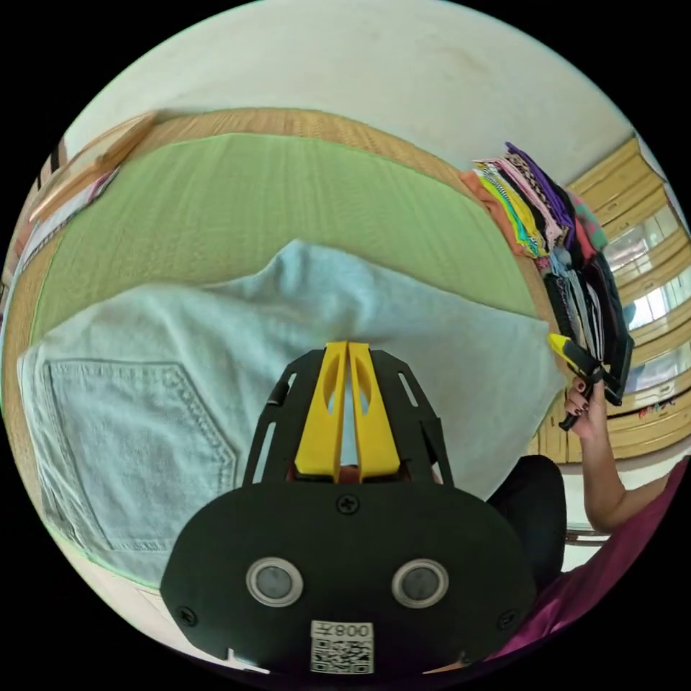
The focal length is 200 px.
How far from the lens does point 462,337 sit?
36.8 centimetres

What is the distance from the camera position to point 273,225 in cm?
30.9

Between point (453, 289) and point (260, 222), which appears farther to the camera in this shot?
point (453, 289)

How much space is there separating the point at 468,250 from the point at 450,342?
402 mm

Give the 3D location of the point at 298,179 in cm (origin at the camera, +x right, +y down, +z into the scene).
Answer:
(-11.2, -39.1, 35.5)

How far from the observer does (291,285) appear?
0.845 feet

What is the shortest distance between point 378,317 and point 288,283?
140 millimetres

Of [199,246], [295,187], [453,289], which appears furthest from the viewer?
[453,289]

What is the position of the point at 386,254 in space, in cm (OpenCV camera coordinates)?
(8.2, -20.2, 38.9)

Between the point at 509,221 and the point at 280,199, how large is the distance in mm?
1066

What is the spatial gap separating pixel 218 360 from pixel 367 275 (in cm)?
24.1

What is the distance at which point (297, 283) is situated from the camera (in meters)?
0.263

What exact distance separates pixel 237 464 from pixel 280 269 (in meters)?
0.253

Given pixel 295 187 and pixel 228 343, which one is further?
pixel 295 187

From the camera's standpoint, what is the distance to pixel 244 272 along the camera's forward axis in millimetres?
274

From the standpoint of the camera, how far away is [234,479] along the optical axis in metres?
0.191

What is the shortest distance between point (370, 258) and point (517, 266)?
86.4cm

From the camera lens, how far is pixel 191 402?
0.187 meters

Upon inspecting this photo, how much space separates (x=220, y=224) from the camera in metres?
0.272

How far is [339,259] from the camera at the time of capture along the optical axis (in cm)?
29.1

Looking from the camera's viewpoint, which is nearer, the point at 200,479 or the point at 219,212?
the point at 200,479

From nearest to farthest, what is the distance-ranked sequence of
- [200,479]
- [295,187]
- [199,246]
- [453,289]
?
[200,479] → [199,246] → [295,187] → [453,289]

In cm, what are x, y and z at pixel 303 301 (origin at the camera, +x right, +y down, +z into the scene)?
(-6.0, -6.7, 26.6)
